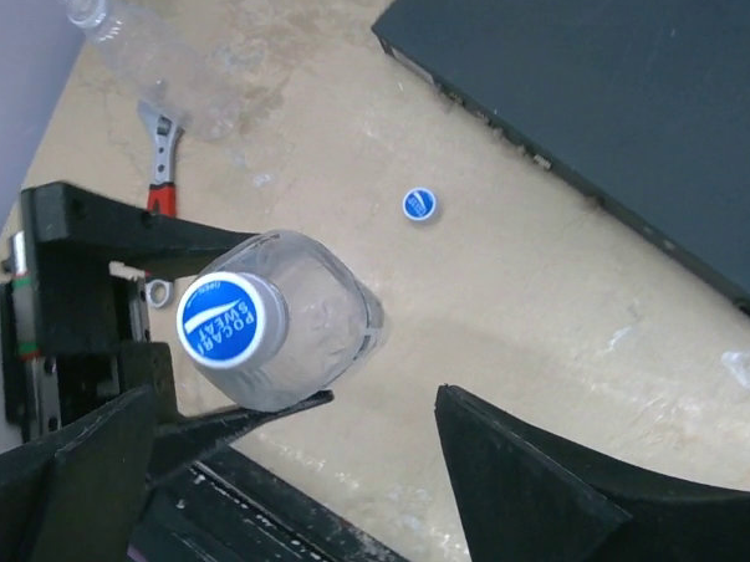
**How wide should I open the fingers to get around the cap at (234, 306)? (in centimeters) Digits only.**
3.3

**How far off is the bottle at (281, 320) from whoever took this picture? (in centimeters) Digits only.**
16.5

